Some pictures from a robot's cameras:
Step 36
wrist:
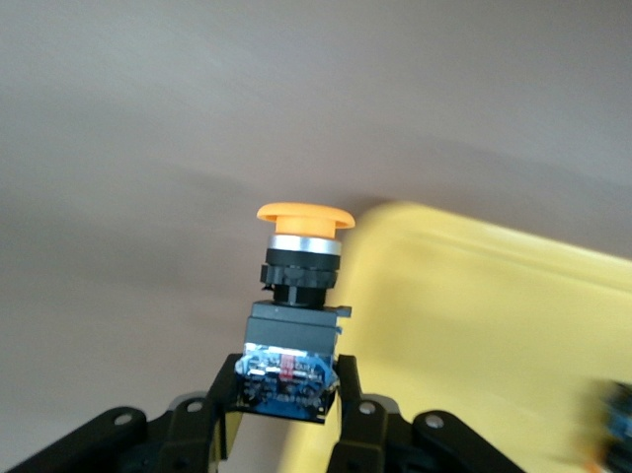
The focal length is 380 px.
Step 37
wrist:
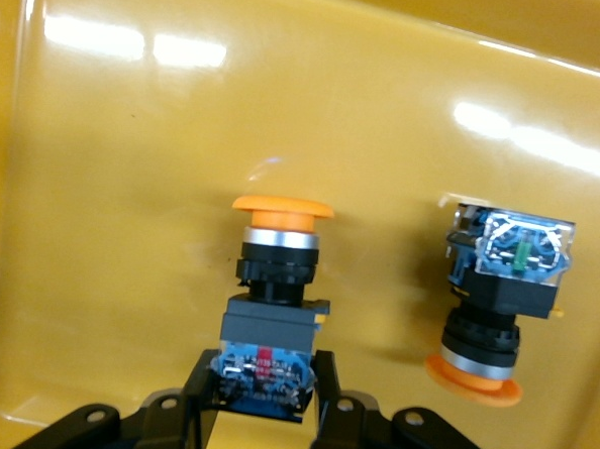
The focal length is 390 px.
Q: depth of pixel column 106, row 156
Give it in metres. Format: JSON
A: {"answer_m": 0.162}
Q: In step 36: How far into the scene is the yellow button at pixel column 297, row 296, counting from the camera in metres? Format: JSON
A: {"answer_m": 0.141}
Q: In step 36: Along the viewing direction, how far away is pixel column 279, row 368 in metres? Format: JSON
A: {"answer_m": 0.138}
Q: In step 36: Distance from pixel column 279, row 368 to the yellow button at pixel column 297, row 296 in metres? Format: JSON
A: {"answer_m": 0.027}
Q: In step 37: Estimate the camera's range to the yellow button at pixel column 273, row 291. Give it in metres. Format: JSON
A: {"answer_m": 0.136}
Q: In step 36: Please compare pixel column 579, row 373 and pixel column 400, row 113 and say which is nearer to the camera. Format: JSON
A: {"answer": "pixel column 400, row 113"}
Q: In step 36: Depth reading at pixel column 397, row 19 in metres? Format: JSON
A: {"answer_m": 0.219}
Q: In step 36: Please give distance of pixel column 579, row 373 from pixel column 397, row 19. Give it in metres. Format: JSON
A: {"answer_m": 0.270}
